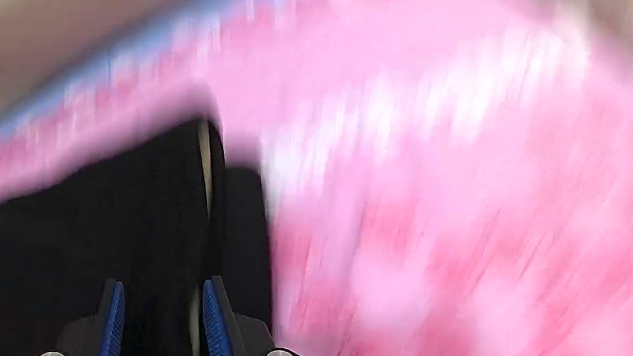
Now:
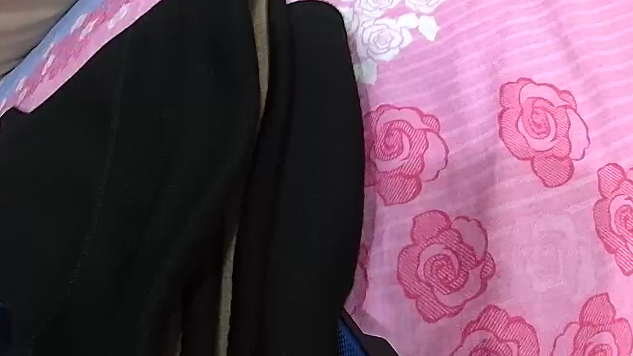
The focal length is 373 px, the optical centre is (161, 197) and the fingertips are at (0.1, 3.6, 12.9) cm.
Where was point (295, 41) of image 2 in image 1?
[226, 189]
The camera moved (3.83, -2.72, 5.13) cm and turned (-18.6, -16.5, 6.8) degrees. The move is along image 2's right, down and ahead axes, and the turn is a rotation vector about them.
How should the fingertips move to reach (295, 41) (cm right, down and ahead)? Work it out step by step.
Match in image 1: (226, 189)
Lens distortion: too large to triangulate
Estimated depth ≈ 13.0 cm
Right of the camera ≈ 5.2 cm
Down from the camera ≈ -6.1 cm
Offset = (right, down, depth) − fingertips = (5.2, -6.1, 13.0) − (0.1, 3.6, 12.9) = (5.1, -9.7, 0.1) cm
Would the fingertips close on that exact spot? no
